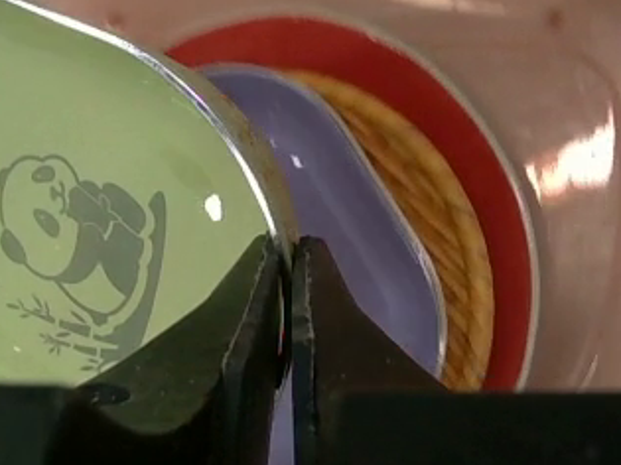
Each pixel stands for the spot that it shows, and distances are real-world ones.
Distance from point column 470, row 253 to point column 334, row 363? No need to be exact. Straight line: 19 cm.
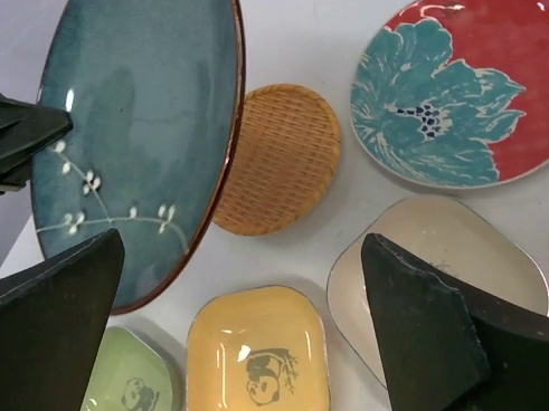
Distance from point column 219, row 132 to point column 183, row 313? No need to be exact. Straight line: 35 cm.
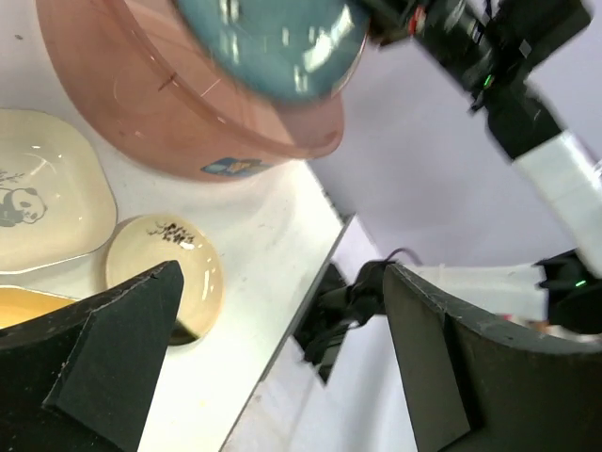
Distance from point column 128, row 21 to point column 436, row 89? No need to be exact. Straight line: 56 cm.
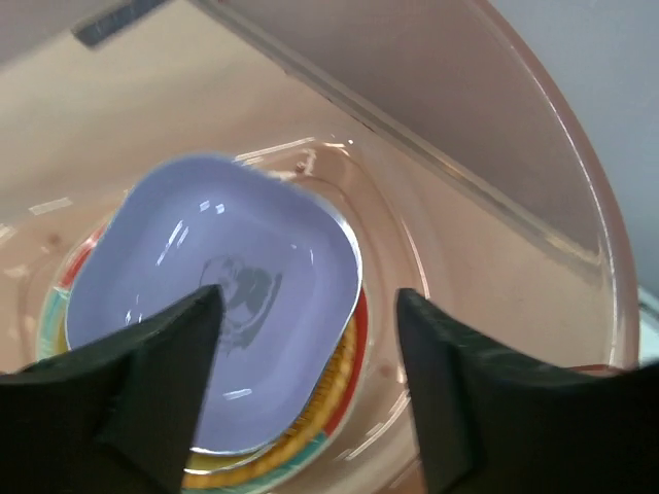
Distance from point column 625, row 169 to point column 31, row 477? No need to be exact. Straight line: 39 cm.
